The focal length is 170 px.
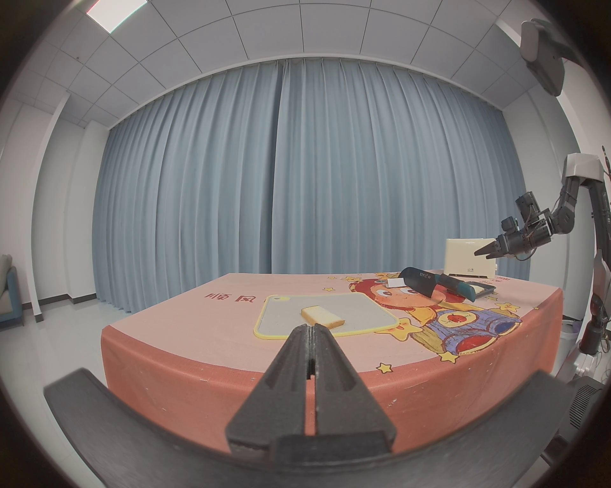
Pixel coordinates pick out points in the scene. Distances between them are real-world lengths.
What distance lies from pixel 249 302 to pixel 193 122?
1.91m

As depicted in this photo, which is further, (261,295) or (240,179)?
(240,179)

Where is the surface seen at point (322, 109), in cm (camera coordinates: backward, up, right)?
(-119.9, 117.4, 14.6)

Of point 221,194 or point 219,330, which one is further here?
point 221,194

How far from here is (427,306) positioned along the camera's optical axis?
0.32 meters

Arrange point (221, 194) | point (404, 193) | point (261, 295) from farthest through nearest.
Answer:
point (221, 194) → point (404, 193) → point (261, 295)

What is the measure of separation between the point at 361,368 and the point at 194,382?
19.6cm

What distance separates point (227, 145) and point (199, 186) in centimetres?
42.9

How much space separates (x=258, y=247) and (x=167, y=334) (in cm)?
100.4

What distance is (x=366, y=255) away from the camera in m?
1.19

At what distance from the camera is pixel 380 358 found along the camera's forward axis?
17.8cm

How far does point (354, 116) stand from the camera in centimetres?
118.9

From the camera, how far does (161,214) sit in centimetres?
128.7

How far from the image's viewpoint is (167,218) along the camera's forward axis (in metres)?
1.28

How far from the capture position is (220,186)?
4.036ft

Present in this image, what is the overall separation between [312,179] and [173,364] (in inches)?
50.09

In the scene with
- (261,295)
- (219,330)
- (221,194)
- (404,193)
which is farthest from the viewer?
(221,194)

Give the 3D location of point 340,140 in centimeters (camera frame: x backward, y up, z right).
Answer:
(-119.3, 83.5, 27.8)

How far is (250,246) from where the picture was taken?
4.035 ft

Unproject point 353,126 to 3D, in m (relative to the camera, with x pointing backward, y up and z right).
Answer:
(-1.183, 0.988, 0.401)

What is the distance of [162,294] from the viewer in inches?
51.53

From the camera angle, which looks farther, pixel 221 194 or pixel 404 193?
pixel 221 194

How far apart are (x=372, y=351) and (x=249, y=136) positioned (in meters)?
1.58
